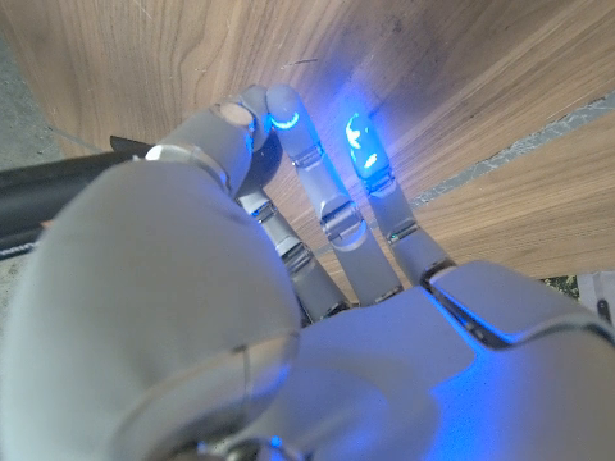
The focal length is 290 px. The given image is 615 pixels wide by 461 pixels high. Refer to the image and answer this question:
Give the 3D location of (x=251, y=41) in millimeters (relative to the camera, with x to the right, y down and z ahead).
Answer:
(-47, -149, 256)

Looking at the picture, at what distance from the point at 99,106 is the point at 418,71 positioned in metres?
0.411

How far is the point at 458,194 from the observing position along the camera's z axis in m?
0.327

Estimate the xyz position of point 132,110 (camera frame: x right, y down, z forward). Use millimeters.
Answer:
(-222, -141, 395)

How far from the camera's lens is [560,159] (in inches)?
9.66

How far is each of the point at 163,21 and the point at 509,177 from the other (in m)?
0.358

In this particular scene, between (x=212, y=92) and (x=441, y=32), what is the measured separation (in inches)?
9.17

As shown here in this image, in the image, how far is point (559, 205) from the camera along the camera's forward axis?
0.290 meters

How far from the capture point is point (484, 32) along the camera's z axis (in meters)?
0.189

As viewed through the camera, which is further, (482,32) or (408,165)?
(408,165)

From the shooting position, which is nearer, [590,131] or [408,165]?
[590,131]

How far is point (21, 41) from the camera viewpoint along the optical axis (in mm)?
357

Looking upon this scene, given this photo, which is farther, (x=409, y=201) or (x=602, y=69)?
(x=409, y=201)

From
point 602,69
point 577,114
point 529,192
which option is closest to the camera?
point 602,69

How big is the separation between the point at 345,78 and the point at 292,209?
25.5 cm

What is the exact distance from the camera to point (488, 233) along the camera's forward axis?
14.61 inches

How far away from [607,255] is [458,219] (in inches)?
7.44

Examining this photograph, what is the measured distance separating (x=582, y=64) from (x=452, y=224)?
22.0 cm

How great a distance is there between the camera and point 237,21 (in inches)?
9.68

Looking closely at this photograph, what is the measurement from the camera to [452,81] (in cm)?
22.3

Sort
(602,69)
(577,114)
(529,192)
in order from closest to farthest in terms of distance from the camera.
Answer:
(602,69) < (577,114) < (529,192)

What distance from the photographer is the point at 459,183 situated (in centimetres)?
31.2

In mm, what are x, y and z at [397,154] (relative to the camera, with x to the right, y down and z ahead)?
(100, -76, 307)
